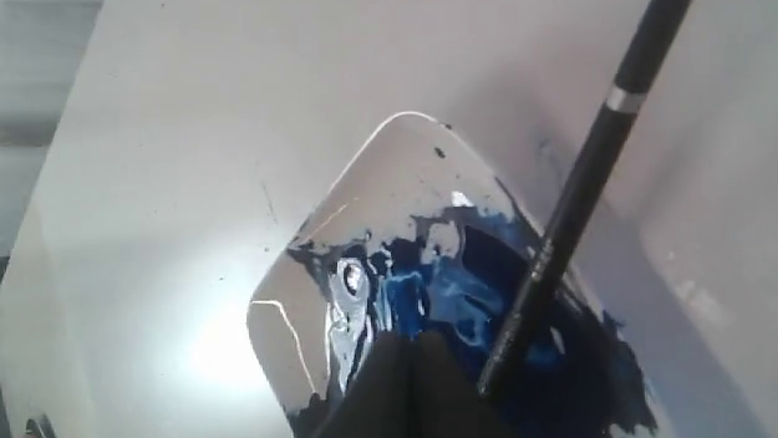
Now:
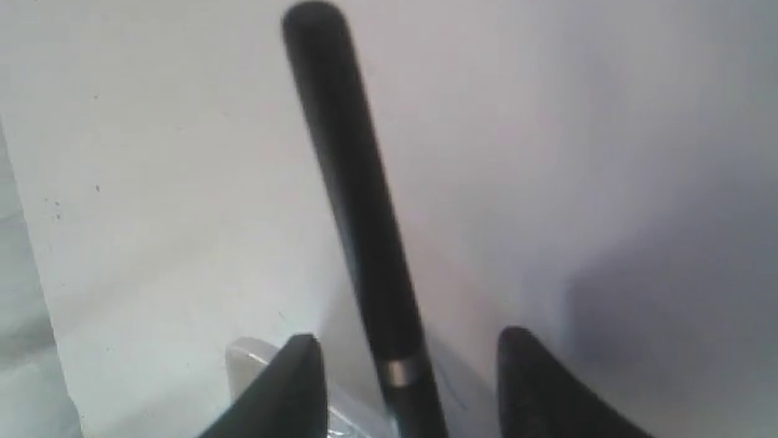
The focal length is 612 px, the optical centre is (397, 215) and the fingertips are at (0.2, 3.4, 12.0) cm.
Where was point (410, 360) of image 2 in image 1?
[634, 96]
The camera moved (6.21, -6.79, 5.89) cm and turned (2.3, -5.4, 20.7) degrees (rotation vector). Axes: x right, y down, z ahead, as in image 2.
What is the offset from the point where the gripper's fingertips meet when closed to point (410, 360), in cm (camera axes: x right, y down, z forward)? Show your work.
In image 1: (634, 96)
Lens distortion: small
Corrected for the turn = (634, 96) rotated by (-2.3, 5.4, -20.7) degrees = (643, 28)
Disparity in y = 28 - 360 = -332 px
Pixels from centre = 28 - 215 = -187 px
Depth = (focal length * move down - pixels from centre * move ahead) / disparity = (612 * (-6.79) - (-187) * 5.89) / (-332) = (-4155.48 - (-1101.43)) / (-332) = -3054.05 / (-332) = 9.2 cm
Right of the camera = (x - centre x) * depth / focal length = (410 - 397) * 9.2 / 612 = 0.2 cm
Down from the camera = (y - centre y) * depth / focal length = (360 - 215) * 9.2 / 612 = 2.2 cm
From the fingertips = (right, down, depth) - fingertips = (0.2, 2.2, 9.2) - (0.2, 3.4, 12.0) = (0.0, -1.2, -2.8) cm
Is that point where the fingertips would close? no
